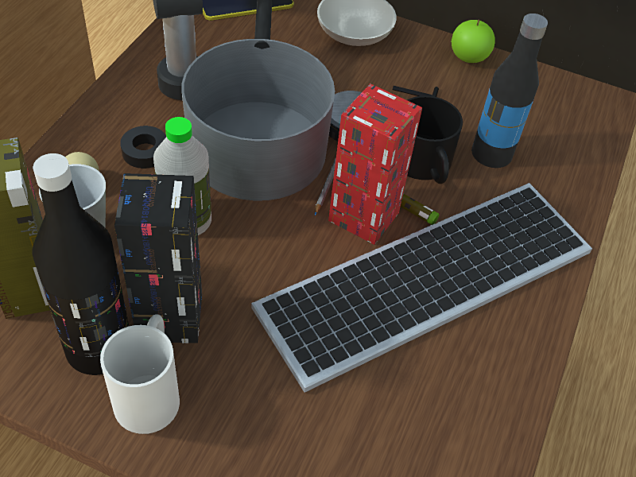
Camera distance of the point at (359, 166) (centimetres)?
98.9 centimetres
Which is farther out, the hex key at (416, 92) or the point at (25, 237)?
The hex key at (416, 92)
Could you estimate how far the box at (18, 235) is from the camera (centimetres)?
86.6 centimetres
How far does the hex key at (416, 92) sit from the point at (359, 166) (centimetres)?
31.9 centimetres
